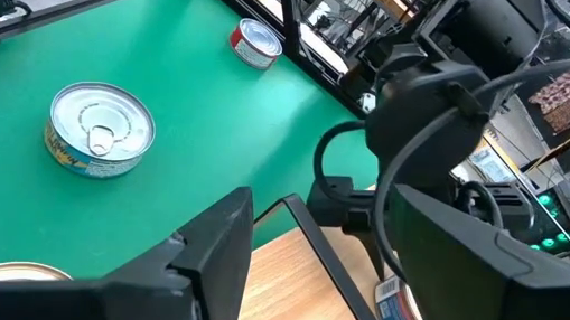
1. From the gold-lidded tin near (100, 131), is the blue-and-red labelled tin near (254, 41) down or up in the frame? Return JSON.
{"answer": "up"}
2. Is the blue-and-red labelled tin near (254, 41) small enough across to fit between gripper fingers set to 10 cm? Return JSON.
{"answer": true}
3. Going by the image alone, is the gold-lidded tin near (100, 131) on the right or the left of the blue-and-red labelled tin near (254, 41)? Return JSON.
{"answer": "left"}
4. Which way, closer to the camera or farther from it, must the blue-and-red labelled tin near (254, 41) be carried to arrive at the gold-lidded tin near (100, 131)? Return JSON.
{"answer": "closer"}
